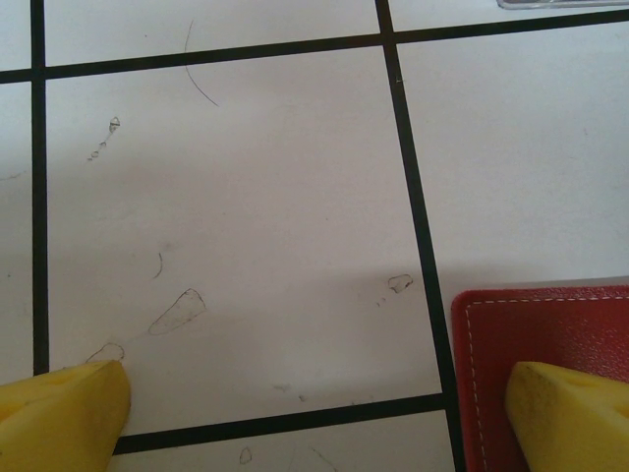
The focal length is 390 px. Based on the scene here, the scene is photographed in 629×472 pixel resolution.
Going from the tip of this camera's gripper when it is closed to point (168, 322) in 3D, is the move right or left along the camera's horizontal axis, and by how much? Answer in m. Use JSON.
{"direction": "left", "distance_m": 0.038}

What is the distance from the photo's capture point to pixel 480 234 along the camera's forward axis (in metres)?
0.103

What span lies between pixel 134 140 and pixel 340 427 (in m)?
0.092

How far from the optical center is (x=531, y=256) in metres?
0.102

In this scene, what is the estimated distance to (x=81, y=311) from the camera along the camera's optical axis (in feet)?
0.320

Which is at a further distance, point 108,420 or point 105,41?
point 105,41

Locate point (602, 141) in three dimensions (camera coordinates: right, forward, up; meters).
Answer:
(0.082, 0.108, 0.027)

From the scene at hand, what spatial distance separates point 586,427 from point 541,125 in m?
0.078

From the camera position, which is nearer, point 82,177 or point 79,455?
point 79,455

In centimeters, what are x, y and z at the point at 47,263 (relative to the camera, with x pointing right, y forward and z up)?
(-6.8, 9.9, -0.6)

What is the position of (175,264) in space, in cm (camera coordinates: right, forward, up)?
(-3.5, 10.0, -0.7)

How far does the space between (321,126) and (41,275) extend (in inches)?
3.27

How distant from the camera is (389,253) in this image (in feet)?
0.334

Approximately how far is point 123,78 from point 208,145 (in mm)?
32

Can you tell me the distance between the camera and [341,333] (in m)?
0.098

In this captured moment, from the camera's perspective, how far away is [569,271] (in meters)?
0.102

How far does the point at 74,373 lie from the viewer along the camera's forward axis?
8.3 cm

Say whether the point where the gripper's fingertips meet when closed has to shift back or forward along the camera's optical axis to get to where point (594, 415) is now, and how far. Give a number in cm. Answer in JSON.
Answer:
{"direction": "back", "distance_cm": 2.7}

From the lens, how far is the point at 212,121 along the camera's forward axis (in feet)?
0.351

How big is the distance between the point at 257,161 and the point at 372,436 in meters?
0.076

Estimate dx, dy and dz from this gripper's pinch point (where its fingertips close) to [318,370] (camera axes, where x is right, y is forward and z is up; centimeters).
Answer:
(0.0, 0.3, 0.1)

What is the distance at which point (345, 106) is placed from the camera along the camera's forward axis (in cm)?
10.8

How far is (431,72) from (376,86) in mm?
17

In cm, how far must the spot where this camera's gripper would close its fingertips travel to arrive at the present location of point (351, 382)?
0.9
